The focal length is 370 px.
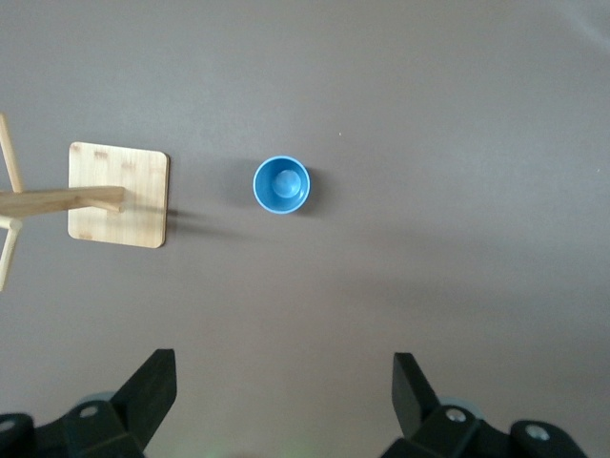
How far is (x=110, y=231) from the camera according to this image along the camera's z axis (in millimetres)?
620

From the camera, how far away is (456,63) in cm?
58.2

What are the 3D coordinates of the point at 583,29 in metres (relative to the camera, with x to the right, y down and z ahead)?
(0.430, -0.318, 0.574)

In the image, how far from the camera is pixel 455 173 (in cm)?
61.0

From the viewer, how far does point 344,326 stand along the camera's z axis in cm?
65.3

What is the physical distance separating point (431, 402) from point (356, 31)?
23.29 inches

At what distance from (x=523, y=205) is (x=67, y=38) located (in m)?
0.790

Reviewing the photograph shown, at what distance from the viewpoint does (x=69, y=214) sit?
616mm

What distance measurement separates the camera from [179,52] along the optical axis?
0.582m

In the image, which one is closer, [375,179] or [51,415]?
[375,179]

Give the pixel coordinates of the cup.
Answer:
(280, 184)

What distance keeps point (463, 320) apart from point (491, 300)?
0.194 feet

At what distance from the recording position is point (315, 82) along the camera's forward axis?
58.8cm

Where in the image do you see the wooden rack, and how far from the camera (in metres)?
(118,194), 0.590 metres

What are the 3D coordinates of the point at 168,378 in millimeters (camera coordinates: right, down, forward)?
(-55, 58, 146)

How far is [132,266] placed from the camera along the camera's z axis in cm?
63.8

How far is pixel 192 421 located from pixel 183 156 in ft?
1.583

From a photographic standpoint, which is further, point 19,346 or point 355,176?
point 19,346
